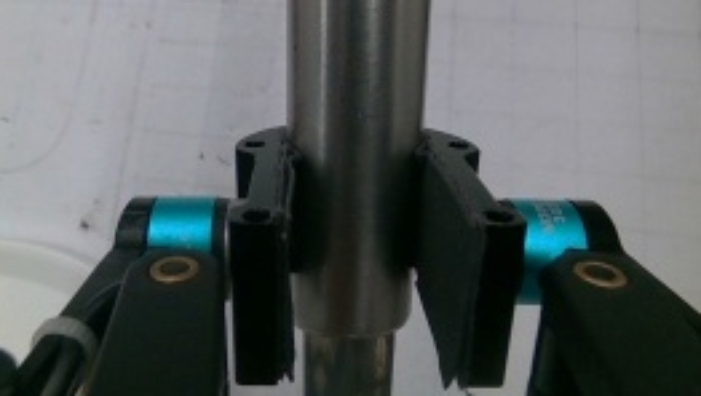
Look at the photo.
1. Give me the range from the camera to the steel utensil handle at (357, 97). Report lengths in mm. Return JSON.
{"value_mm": 80}
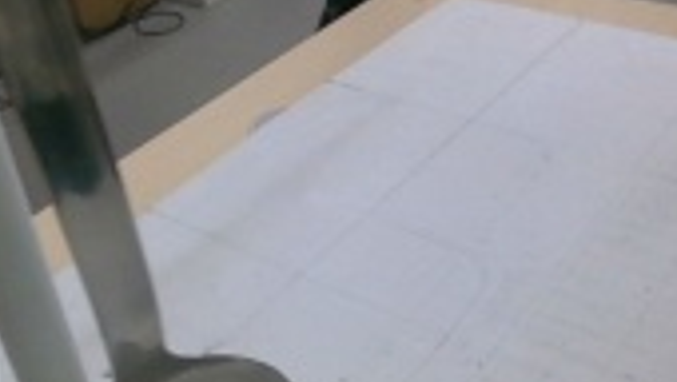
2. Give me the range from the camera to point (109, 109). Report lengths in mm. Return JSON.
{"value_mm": 2017}
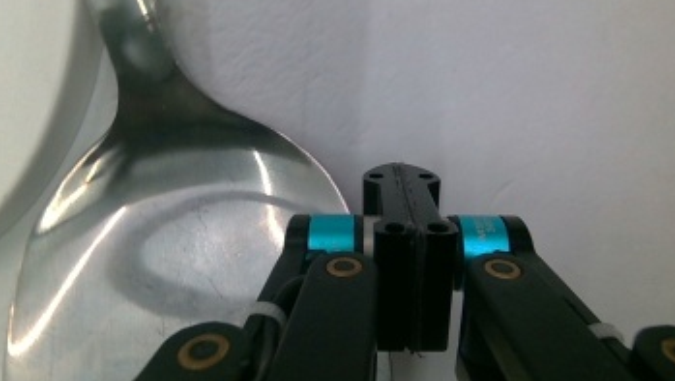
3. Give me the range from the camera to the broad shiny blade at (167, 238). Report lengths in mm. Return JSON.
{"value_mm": 109}
